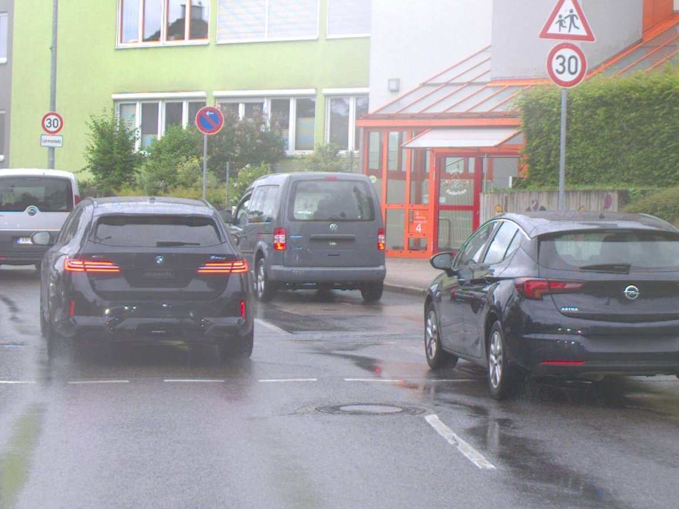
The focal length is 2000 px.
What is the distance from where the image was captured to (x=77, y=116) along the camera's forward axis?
52.9m

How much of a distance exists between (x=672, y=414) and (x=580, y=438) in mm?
1498

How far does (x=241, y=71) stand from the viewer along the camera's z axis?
2229 inches

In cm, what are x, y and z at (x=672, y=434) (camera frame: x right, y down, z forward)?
(238, 127, 1431)

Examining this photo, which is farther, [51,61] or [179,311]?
[51,61]

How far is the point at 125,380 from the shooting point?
17073 millimetres

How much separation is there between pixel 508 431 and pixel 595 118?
754 inches

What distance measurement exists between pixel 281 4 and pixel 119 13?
6.37 meters

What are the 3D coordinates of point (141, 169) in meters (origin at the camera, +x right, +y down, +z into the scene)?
(-5.62, -2.41, 56.58)

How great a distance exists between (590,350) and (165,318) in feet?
14.5

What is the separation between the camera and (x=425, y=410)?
1427 cm

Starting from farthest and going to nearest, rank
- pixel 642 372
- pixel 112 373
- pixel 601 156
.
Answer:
pixel 601 156 > pixel 112 373 > pixel 642 372

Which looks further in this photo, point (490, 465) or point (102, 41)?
point (102, 41)

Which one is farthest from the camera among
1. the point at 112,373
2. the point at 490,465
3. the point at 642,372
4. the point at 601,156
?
the point at 601,156

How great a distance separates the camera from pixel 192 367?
17.3 meters

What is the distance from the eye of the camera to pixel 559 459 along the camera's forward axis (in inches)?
566

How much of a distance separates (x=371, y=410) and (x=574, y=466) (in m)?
1.51

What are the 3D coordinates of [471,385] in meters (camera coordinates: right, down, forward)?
(1.13, 1.11, 17.02)

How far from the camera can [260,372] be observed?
17304mm

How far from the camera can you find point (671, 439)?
14314 mm

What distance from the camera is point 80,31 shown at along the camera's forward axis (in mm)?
60681

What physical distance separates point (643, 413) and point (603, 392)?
1.13ft

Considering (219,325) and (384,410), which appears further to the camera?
(219,325)
